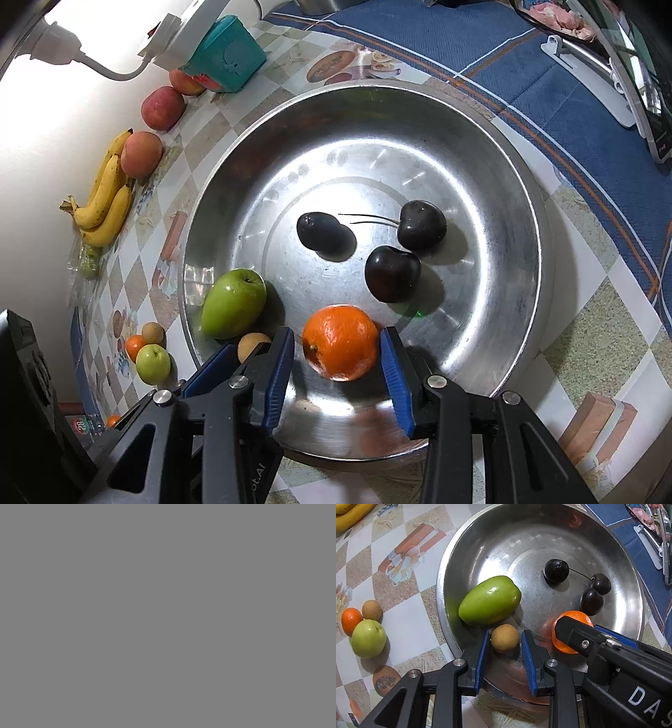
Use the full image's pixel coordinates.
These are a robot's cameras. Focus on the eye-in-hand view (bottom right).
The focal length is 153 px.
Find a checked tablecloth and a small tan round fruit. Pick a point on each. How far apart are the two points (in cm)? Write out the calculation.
Checked tablecloth: at (406, 625), depth ~ 13.8 cm
Small tan round fruit: at (504, 638), depth ~ 12.0 cm
Gap across the image ~ 10.5 cm
Depth gap = 13.8 - 12.0 = 1.8 cm
Straight-line distance = sqrt(gap across the image**2 + depth gap**2) = sqrt(10.5**2 + 1.8**2) = 10.7 cm
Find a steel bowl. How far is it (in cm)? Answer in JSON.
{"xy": [632, 578], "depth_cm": 14.7}
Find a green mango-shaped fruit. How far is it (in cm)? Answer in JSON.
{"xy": [489, 601], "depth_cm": 11.9}
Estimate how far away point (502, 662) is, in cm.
13.0
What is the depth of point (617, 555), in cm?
16.2
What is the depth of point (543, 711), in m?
0.093
